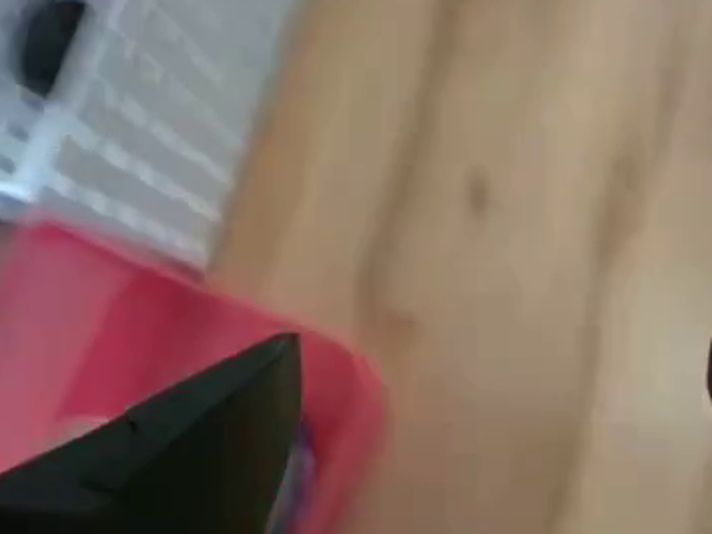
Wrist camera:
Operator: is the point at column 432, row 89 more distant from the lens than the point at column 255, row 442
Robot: yes
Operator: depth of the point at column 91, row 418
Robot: 0.362 meters
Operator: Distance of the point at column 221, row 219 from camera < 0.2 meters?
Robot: no
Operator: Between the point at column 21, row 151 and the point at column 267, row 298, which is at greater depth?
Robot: the point at column 21, row 151
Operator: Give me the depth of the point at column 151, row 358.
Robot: 0.359 meters
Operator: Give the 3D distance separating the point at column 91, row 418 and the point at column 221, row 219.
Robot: 0.122 meters
